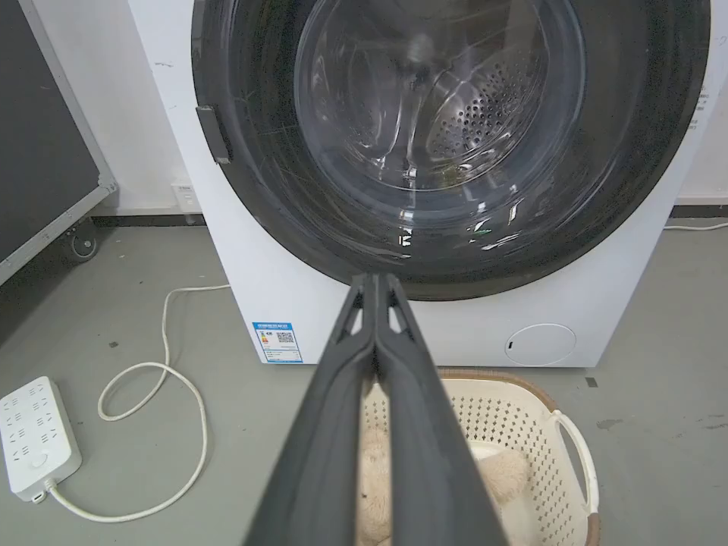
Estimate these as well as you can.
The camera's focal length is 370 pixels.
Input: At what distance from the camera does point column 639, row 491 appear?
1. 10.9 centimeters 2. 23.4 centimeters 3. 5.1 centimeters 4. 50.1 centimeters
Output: 4. 50.1 centimeters
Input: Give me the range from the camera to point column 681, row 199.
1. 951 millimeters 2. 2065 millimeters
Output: 1. 951 millimeters
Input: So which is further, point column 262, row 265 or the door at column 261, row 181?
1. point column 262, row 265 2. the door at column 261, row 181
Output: 1. point column 262, row 265
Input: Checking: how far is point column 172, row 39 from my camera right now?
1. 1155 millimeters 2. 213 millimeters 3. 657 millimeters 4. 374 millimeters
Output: 4. 374 millimeters
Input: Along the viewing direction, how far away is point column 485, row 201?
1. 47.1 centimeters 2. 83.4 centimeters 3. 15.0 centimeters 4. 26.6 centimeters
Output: 1. 47.1 centimeters
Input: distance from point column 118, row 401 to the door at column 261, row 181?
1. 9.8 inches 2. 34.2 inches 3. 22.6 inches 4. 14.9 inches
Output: 3. 22.6 inches
